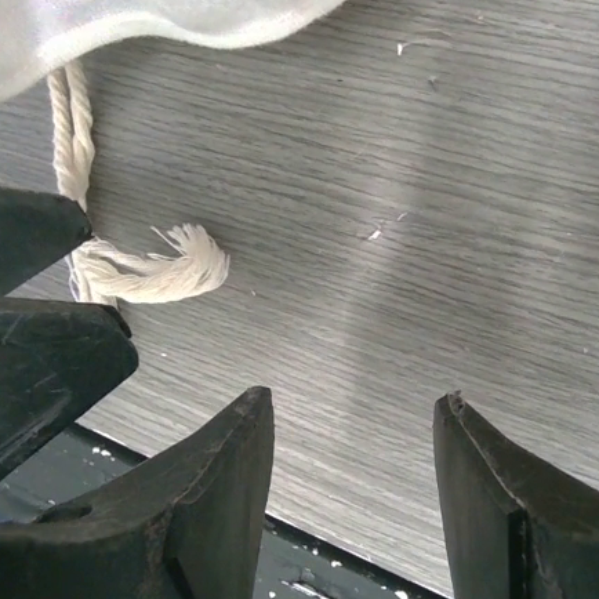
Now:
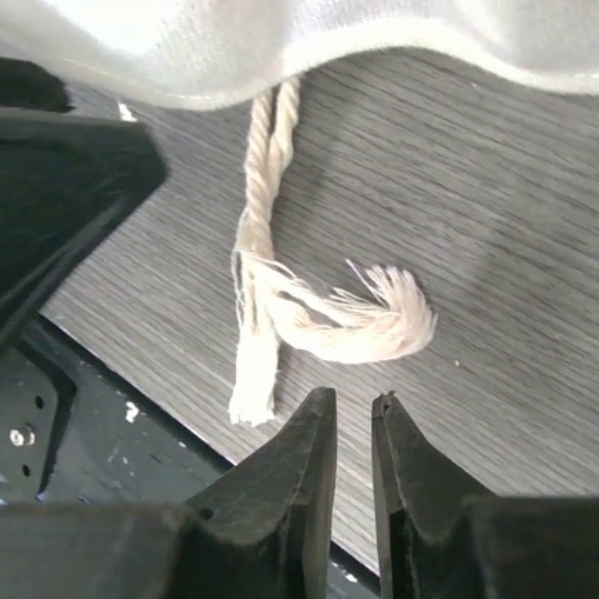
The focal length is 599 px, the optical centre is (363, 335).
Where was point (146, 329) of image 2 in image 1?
hidden
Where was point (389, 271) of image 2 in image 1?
[185, 227]
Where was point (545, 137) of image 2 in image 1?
[276, 95]
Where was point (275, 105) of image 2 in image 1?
[70, 110]
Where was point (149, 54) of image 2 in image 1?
out of view
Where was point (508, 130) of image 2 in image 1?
[249, 96]
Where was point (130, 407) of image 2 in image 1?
hidden
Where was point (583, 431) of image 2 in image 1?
[356, 324]
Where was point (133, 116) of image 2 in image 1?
out of view
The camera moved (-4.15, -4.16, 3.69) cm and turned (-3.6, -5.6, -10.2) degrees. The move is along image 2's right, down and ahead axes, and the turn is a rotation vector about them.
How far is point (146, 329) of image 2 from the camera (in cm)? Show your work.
Same point in image 1: hidden, so can't triangulate
Depth by eye: about 23.8 cm
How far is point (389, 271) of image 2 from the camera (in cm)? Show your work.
Same point in image 1: (185, 227)
Lens distortion: small
Corrected for the turn = (185, 227) rotated by (3.6, 5.6, 10.2) degrees = (270, 166)
Parallax in x = 270 - 389 = -119 px
Pixels from centre = 270 - 363 = -93 px
Depth = (focal length * move right - pixels from centre * move ahead) / parallax = (599 * (-4.15) - (-93) * 3.69) / (-119) = (-2485.85 - (-343.17)) / (-119) = -2142.68 / (-119) = 18.0 cm
